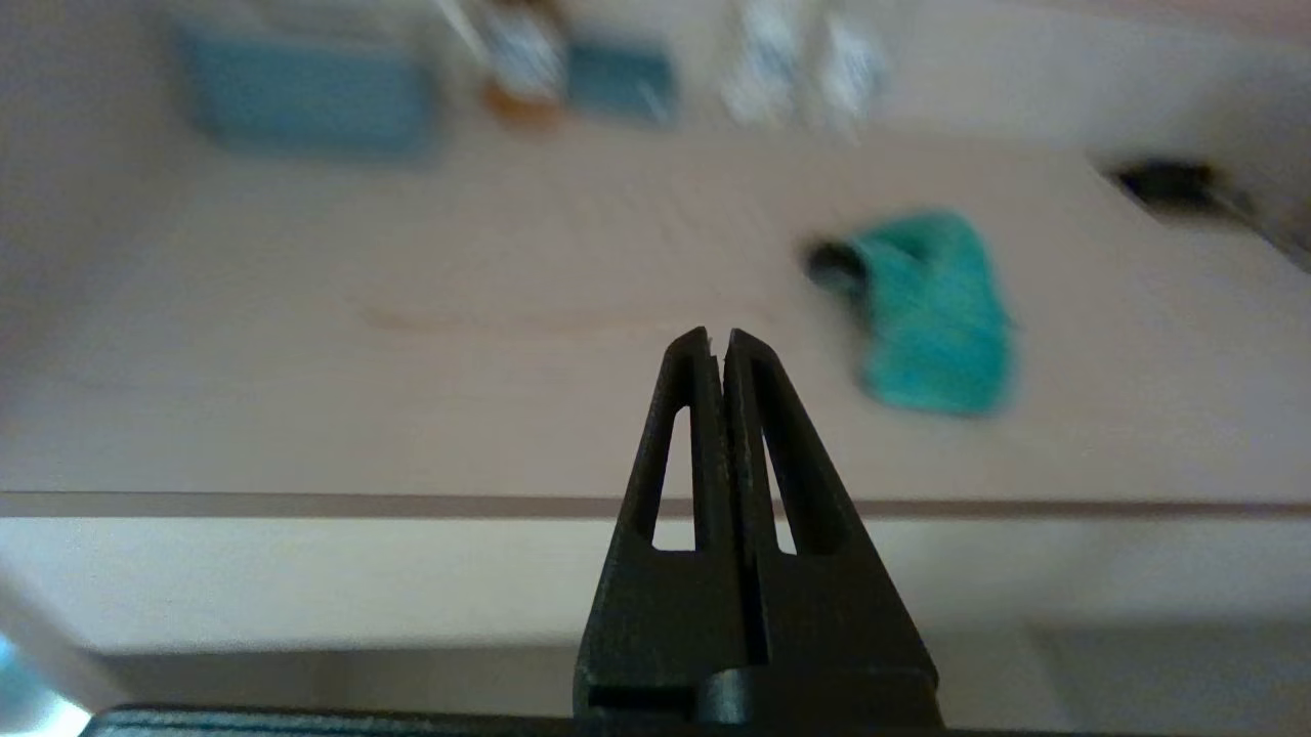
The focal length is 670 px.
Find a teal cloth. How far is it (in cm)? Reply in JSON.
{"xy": [939, 351], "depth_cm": 41.7}
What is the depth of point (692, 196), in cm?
56.2
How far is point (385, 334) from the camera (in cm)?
39.6
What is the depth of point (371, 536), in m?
0.34
